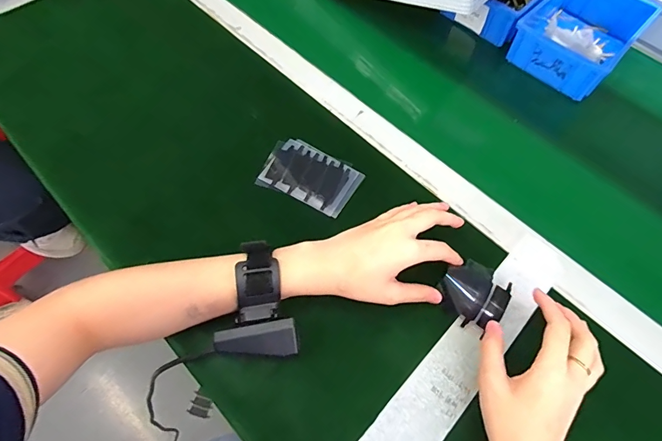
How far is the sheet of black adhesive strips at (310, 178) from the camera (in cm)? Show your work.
Edges: (267, 157), (350, 198)
Actual size ≈ 10.5 cm
Size in pixels = sqrt((350 - 267)^2 + (198 - 157)^2) = 93 px
Focal length ≈ 390 px
Distance = focal length * actual size / size in pixels = 390 * 10.5 / 93 = 44.0 cm
